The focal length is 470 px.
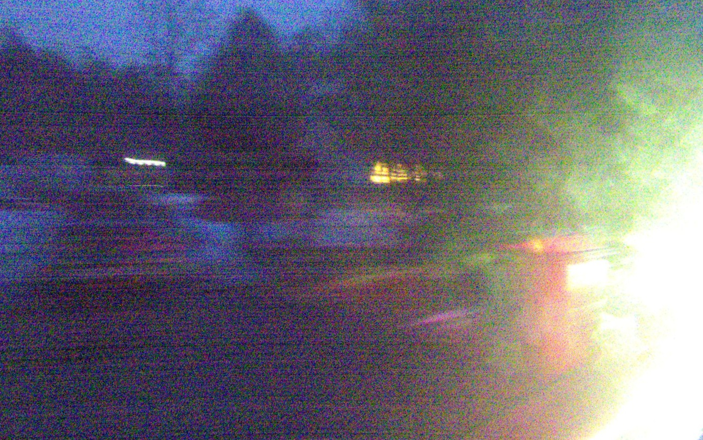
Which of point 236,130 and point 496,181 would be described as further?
point 236,130

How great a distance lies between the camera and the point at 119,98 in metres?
59.7

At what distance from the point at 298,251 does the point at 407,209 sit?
1.94 m

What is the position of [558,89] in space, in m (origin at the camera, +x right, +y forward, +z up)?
(4.87, 11.24, 2.97)

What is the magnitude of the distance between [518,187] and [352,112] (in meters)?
3.91

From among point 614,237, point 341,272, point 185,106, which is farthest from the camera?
point 185,106

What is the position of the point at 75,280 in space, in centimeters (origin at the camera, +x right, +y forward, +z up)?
(-310, 518, -65)

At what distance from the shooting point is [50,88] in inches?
1640

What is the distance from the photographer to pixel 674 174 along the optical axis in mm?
15644

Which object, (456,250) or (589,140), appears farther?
(589,140)

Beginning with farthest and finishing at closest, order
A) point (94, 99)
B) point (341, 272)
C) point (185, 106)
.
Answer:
1. point (94, 99)
2. point (185, 106)
3. point (341, 272)

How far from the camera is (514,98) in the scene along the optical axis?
316 inches

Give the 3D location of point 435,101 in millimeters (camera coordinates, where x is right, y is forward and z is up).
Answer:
(1330, 7528, 1812)

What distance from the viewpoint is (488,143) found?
870 centimetres

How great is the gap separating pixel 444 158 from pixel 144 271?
5.07 metres

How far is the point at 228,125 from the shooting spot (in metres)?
17.8

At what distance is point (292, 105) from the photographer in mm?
9976

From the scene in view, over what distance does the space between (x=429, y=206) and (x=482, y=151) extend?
1.40 metres

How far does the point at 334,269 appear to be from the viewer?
6.77m

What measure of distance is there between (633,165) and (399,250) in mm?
8882

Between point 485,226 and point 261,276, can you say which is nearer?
point 261,276

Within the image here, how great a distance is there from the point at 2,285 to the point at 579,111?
36.8ft

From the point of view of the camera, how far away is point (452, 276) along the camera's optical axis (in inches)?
299
